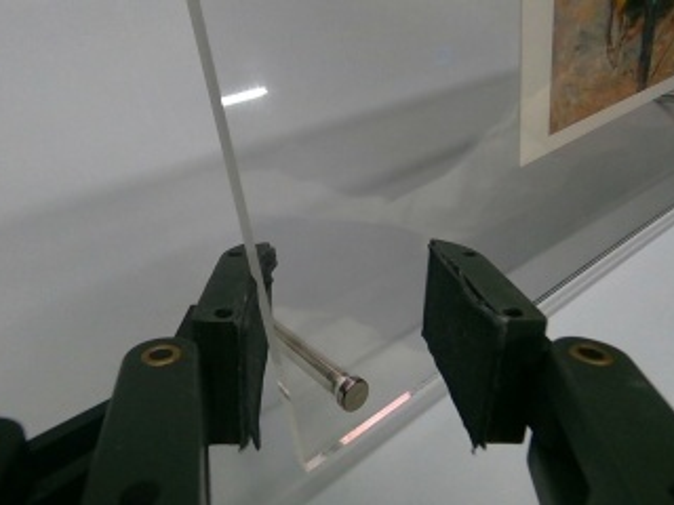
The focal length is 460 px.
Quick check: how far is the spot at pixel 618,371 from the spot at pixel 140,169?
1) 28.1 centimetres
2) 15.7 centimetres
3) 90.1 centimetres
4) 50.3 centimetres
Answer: 2)
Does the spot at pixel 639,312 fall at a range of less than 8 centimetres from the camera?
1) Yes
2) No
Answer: 2)
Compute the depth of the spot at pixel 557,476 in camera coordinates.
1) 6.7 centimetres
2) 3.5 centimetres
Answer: 1)
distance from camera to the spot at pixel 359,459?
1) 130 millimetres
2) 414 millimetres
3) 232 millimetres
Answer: 1)
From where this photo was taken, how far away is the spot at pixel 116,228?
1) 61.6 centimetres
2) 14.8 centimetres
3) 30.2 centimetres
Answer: 2)
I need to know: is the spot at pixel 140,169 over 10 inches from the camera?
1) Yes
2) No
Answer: 2)
